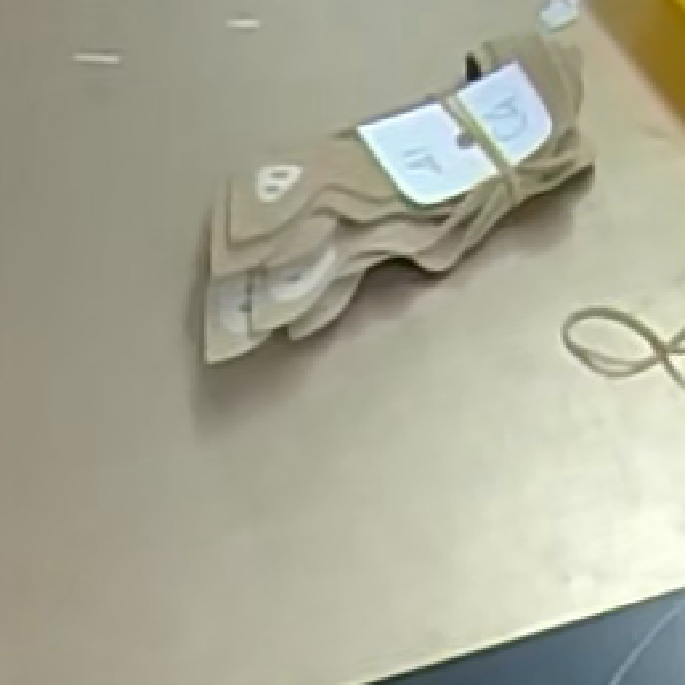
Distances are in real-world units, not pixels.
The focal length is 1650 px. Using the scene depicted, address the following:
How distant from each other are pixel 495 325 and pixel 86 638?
14.6cm

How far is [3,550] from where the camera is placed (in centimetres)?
46.3

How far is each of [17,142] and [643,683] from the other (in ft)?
0.921

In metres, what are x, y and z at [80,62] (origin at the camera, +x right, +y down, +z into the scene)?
(-0.086, -0.092, 0.563)

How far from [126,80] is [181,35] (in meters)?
0.027

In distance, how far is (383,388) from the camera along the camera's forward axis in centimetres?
47.3

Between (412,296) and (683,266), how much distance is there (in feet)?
0.265

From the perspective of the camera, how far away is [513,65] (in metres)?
0.500

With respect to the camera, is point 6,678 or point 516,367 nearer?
point 6,678

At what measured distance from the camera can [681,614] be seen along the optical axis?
387 mm

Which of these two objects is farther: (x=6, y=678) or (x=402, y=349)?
(x=402, y=349)

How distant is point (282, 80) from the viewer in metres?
0.530

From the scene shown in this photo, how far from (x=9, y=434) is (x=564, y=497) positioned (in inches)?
6.32

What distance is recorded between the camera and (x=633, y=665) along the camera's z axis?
380 millimetres

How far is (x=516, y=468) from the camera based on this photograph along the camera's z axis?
448mm

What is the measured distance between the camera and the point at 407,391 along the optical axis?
0.472 meters

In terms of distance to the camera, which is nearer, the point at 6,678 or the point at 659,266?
the point at 6,678

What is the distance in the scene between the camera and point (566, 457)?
44.8 cm

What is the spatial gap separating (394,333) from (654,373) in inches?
3.03

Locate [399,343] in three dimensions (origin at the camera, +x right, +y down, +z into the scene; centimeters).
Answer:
(1.7, 0.0, 48.2)

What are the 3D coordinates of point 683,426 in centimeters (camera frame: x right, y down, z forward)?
(9.5, 2.3, 45.3)
